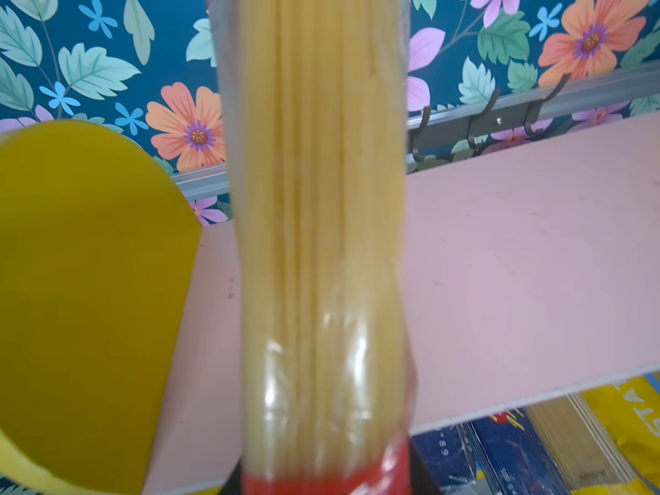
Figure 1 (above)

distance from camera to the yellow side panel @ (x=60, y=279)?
0.122 m.
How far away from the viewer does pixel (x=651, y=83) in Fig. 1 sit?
0.356 m.
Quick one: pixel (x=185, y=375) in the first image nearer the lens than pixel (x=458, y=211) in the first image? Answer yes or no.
Yes.
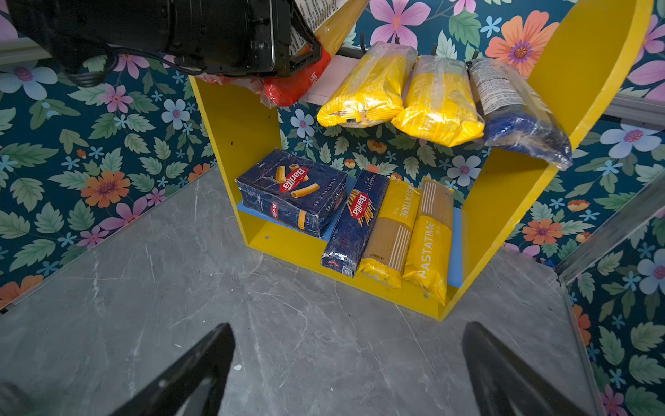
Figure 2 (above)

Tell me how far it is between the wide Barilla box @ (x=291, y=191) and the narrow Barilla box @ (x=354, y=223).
0.142 m.
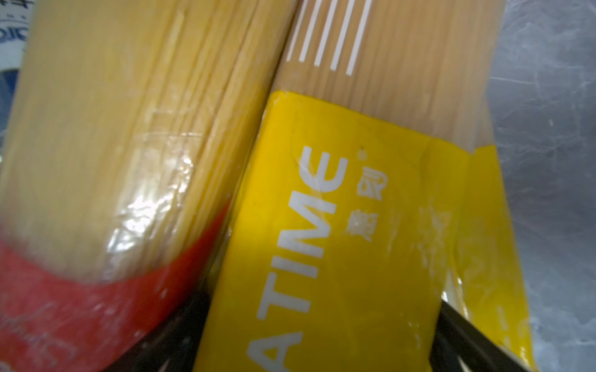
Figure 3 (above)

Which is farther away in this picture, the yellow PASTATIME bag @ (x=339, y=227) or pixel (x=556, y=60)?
Pixel (x=556, y=60).
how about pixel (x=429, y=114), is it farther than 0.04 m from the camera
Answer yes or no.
Yes.
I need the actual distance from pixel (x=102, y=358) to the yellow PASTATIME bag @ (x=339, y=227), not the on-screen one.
0.079 m.
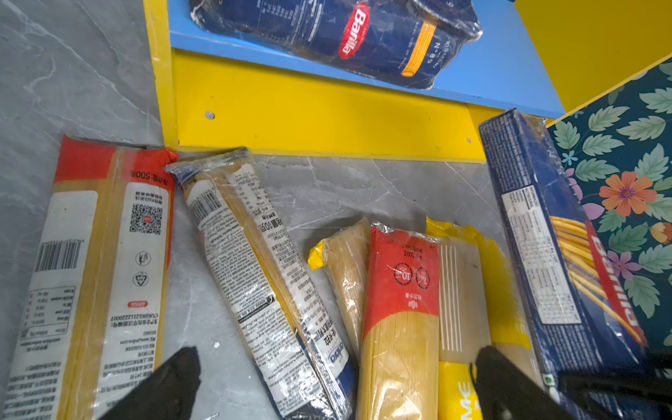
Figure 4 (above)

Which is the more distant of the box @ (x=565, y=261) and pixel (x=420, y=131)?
Pixel (x=420, y=131).
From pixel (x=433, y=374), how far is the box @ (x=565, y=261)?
0.155 m.
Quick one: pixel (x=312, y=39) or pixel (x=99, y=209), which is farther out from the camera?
Pixel (x=99, y=209).
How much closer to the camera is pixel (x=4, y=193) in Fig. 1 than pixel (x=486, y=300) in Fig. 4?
0.262 m.
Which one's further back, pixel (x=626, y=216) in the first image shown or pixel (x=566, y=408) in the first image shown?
Pixel (x=566, y=408) in the first image shown.
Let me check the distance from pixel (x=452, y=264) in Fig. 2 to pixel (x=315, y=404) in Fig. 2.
0.337 m.
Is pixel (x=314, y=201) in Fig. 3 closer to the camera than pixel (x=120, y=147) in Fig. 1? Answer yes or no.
Yes.
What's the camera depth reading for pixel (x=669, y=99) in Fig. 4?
0.540 m.
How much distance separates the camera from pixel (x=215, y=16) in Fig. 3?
0.065 m.
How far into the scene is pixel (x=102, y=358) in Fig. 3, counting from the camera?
0.067 m.
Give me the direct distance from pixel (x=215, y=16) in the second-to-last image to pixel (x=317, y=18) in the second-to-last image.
0.033 m.
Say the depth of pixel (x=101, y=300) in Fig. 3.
0.066 m.
